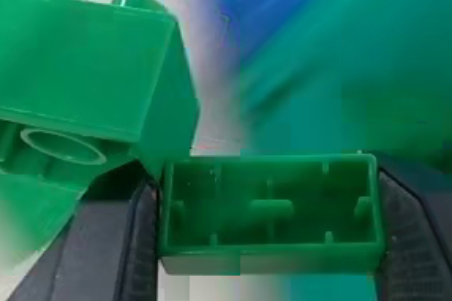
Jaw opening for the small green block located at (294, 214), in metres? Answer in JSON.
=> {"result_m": 0.017}
